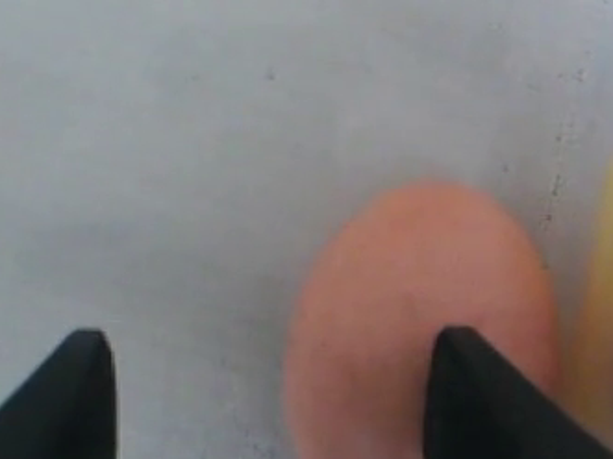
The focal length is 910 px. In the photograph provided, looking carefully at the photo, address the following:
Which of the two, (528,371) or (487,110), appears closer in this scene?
(528,371)

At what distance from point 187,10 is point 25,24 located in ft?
0.101

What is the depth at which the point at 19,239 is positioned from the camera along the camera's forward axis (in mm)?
174

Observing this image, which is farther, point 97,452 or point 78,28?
point 78,28

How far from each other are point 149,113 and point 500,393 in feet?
0.307

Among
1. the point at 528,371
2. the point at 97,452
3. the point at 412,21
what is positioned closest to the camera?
the point at 97,452

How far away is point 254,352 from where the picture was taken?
0.583ft

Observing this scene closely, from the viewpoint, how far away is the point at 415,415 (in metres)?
0.136

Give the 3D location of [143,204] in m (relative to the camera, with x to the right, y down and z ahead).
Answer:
(-0.031, -0.005, 0.173)

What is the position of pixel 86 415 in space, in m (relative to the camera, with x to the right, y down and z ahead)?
(-0.024, 0.020, 0.102)

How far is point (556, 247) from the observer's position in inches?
6.79

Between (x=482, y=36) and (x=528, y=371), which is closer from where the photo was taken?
(x=528, y=371)

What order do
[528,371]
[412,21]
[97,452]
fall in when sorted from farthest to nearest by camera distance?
[412,21] → [528,371] → [97,452]

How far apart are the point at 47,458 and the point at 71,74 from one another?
0.097m

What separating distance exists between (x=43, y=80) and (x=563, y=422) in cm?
11.5

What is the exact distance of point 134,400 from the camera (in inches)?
7.07

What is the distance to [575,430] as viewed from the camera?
9.5 centimetres

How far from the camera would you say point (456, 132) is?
170 mm

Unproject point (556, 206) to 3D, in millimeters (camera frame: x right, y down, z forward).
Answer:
(46, -4, 172)

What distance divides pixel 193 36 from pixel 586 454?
107mm

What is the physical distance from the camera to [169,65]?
16.8cm

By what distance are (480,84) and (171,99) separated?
0.189 feet

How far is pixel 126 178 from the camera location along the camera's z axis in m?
0.172
